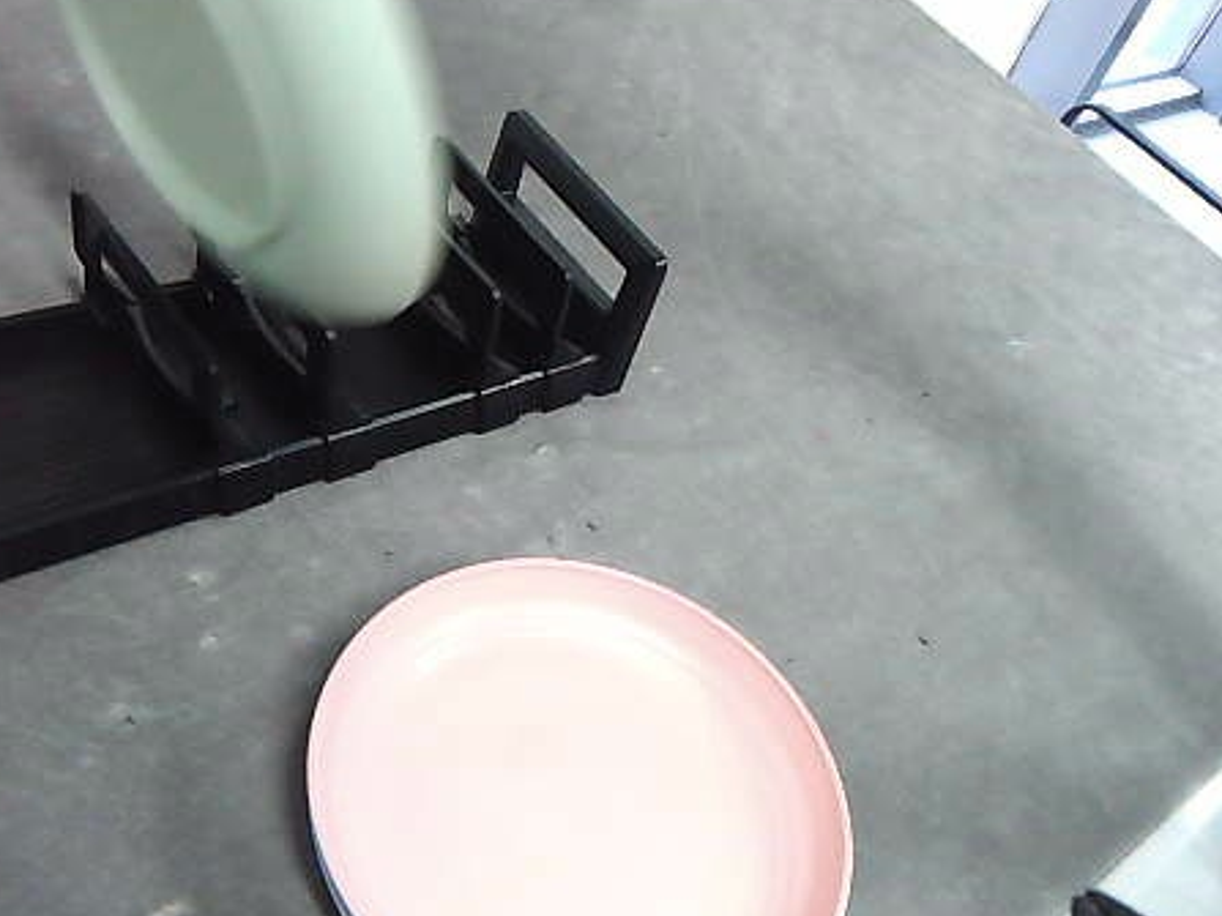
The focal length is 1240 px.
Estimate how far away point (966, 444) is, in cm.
69.5
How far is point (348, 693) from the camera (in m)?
0.438
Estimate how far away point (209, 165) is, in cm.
36.3
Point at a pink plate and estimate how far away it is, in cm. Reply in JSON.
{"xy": [578, 807], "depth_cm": 46.3}
